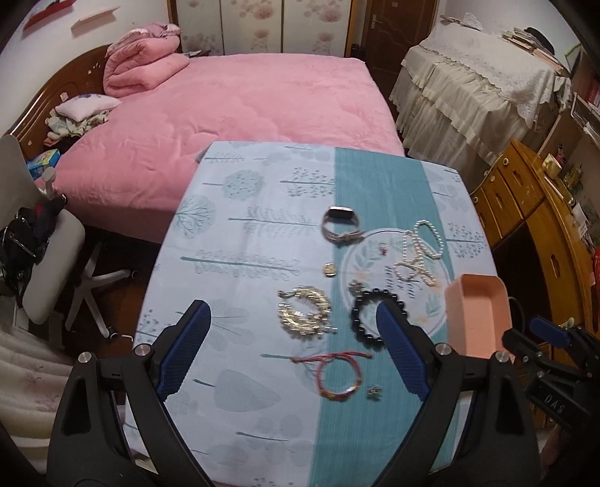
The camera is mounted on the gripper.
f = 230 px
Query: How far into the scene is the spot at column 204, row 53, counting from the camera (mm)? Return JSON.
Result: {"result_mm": 1860}
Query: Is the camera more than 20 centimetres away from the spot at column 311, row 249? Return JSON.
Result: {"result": true}
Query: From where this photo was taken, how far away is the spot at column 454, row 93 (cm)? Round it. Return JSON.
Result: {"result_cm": 93}
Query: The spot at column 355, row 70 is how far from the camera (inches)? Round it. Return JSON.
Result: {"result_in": 50}
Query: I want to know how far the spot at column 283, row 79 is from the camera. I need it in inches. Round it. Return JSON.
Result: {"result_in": 43}
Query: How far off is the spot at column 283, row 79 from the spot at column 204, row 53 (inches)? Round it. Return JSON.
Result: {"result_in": 67}
